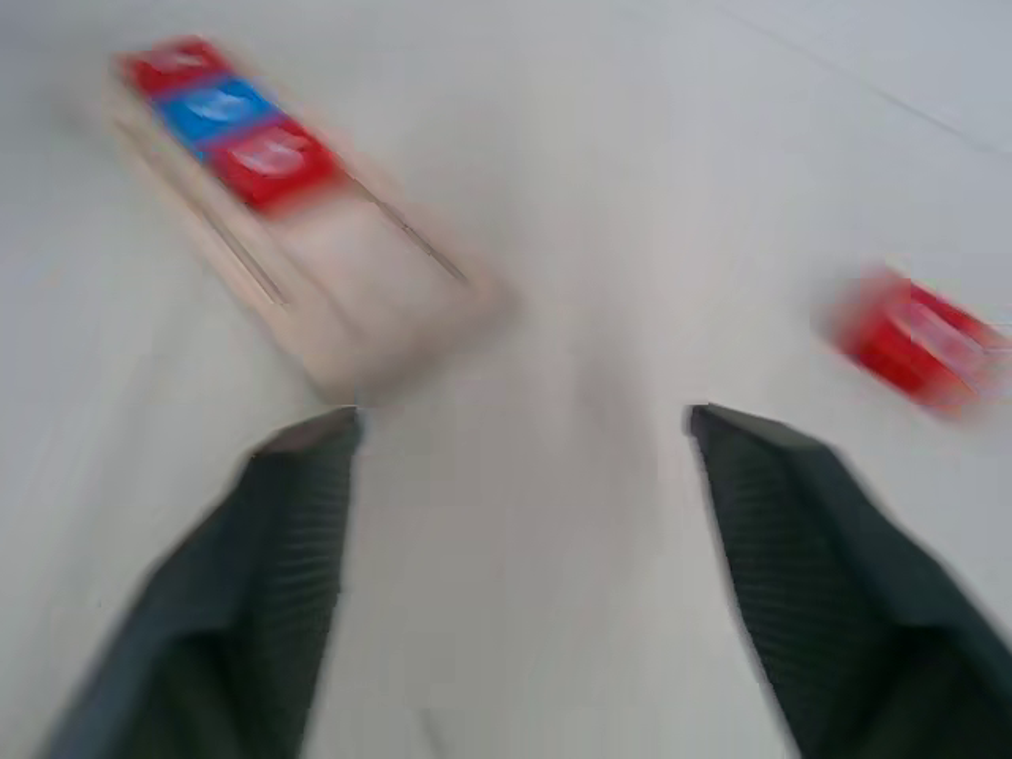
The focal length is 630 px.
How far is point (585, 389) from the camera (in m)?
0.162
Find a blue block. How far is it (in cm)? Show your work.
Pixel: (206, 114)
Edge pixels: (175, 133), (253, 89)
Apparent size = sqrt((253 - 175)**2 + (133 - 89)**2) = 90 px
Actual size ~ 3.0 cm
Depth = focal length * actual size / apparent size = 630 * 3.0 / 90 = 21.0 cm
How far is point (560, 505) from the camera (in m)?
0.141
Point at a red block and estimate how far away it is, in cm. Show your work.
Pixel: (177, 64)
Edge pixels: (129, 80), (216, 51)
Apparent size = sqrt((216 - 129)**2 + (80 - 51)**2) = 92 px
Actual size ~ 3.1 cm
Depth = focal length * actual size / apparent size = 630 * 3.1 / 92 = 21.2 cm
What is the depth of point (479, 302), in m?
0.176
